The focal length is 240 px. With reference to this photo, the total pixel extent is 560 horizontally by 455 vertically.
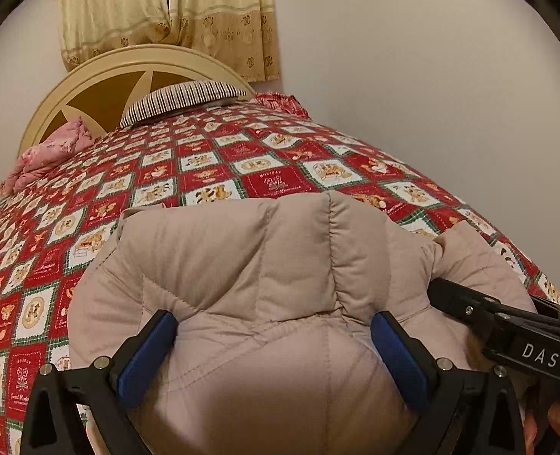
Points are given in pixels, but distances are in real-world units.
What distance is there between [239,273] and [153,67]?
1.485 metres

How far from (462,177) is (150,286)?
1.229m

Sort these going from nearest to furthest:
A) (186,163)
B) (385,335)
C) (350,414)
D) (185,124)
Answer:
(350,414), (385,335), (186,163), (185,124)

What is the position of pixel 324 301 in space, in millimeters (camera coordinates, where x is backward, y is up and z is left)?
(-96, -32, -19)

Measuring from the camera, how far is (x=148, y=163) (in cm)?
45.6

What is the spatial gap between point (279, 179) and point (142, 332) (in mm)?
296

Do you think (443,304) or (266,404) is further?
(443,304)

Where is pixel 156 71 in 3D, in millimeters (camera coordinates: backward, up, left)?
(-1005, 930, 702)

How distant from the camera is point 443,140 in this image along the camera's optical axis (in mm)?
885

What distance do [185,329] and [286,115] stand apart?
0.870 meters

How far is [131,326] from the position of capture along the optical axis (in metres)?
0.094

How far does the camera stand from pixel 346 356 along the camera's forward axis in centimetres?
7.9

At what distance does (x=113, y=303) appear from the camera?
95 mm

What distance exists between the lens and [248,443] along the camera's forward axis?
57 mm

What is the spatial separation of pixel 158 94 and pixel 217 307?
47.34 inches

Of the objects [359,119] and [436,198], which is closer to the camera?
[436,198]

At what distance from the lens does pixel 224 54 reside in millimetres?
1144

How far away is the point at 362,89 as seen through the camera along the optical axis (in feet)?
4.074

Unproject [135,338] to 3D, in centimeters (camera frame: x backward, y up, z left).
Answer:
(-7.3, -4.3, 5.8)

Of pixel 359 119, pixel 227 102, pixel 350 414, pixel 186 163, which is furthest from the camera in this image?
pixel 359 119

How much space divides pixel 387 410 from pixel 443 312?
73 millimetres

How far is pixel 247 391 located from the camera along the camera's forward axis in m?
0.070

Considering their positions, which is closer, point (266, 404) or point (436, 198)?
point (266, 404)
